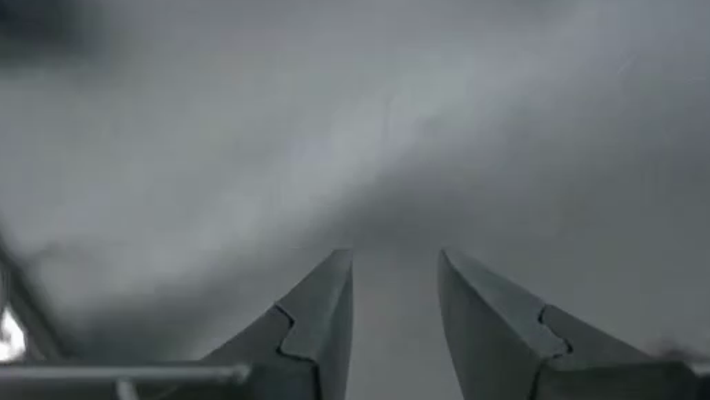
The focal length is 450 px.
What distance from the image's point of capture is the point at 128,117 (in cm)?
30.5

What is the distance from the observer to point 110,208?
1.009 ft

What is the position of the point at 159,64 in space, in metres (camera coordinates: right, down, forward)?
(-0.134, -0.093, 0.302)

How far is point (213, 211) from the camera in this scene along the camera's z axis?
0.303 meters

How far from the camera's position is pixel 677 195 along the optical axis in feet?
0.931

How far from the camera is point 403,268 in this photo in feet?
0.974

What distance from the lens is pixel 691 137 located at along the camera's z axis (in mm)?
282

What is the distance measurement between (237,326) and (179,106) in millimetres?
154

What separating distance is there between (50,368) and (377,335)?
0.278m

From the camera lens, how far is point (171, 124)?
30.3 centimetres

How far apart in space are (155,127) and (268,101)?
80mm

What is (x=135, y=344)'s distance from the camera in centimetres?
30.9

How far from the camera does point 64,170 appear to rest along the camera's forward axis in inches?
12.15

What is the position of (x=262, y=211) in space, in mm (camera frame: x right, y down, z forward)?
(-62, 8, 301)

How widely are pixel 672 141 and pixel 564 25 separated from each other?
10.2 cm

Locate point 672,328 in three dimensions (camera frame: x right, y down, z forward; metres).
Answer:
(0.206, 0.084, 0.287)

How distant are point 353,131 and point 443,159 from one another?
62mm

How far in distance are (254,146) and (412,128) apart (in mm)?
106
